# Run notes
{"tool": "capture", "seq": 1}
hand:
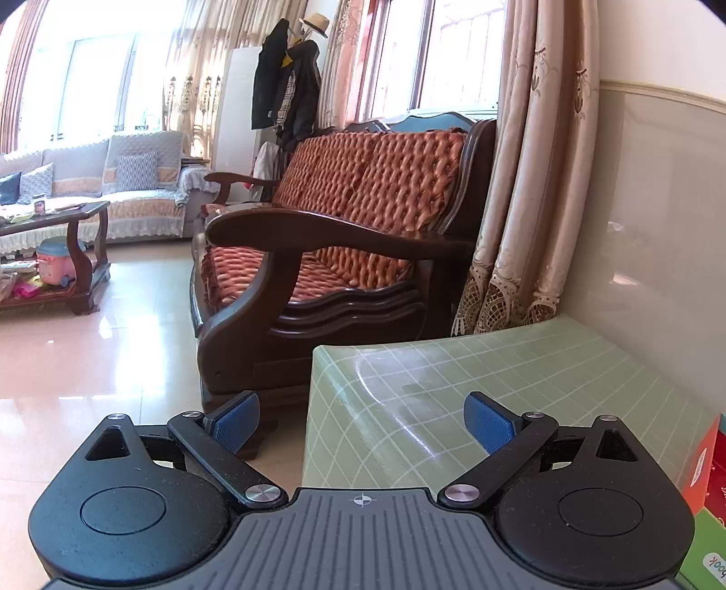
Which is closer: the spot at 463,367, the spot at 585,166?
It's the spot at 463,367.

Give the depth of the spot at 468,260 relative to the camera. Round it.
Its depth is about 0.72 m.

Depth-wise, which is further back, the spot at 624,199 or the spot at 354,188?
Probably the spot at 354,188.

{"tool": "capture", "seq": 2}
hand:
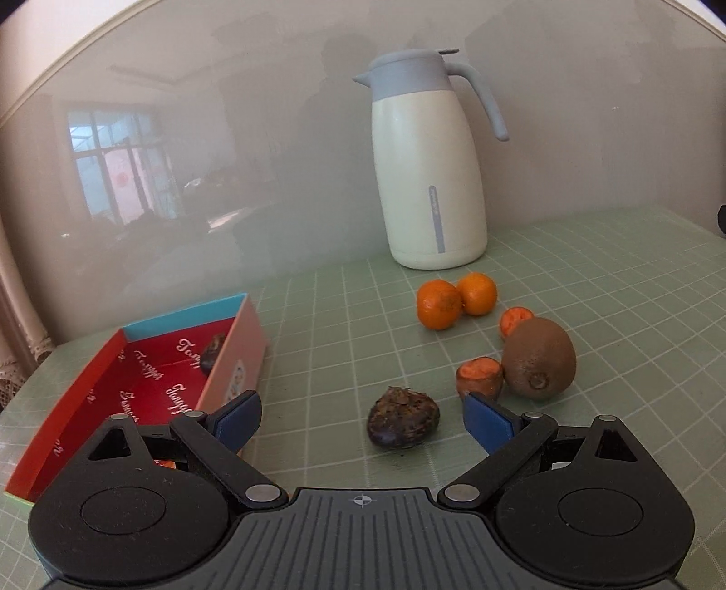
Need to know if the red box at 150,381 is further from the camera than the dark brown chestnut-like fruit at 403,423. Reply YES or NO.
YES.

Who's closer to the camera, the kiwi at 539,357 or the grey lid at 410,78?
The kiwi is nearer.

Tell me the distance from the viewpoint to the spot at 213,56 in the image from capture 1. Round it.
Maybe 2.28 m.

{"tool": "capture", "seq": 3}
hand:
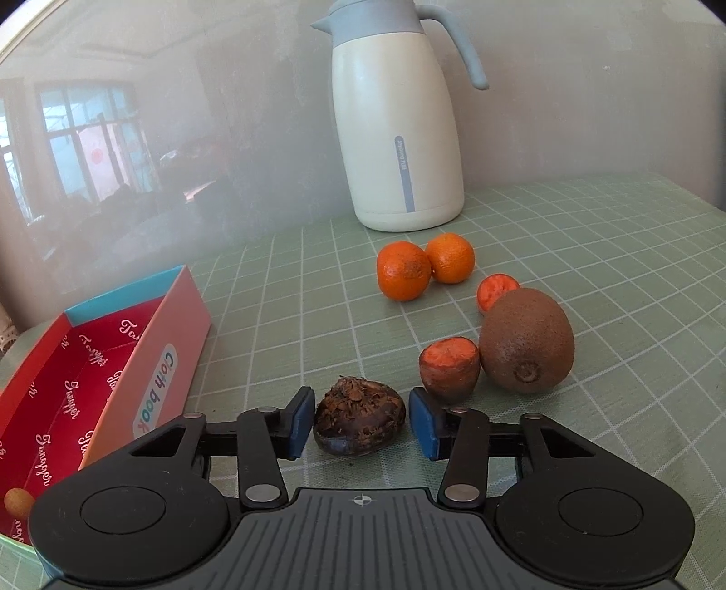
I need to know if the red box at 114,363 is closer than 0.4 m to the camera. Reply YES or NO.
YES.

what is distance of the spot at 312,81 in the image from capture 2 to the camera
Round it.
Close to 0.38 m.

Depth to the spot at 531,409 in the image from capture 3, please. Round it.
Roughly 0.15 m.

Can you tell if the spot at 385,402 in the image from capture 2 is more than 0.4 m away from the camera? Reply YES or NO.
NO.

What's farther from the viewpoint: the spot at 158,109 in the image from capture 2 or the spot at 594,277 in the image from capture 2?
Probably the spot at 158,109 in the image from capture 2.

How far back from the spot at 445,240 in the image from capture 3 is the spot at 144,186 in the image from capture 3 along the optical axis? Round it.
About 0.14 m further away.

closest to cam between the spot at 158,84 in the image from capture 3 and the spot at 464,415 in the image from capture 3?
Closer: the spot at 464,415 in the image from capture 3

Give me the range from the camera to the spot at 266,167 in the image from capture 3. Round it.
0.40 m.

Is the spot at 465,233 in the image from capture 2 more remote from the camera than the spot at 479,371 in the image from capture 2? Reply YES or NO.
YES.

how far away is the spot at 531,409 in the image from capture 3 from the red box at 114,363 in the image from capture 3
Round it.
Roughly 0.33 m in a straight line.

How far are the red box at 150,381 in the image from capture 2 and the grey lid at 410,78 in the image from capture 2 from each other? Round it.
Best guess: 0.42 m.

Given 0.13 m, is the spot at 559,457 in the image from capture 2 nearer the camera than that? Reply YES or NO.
YES.

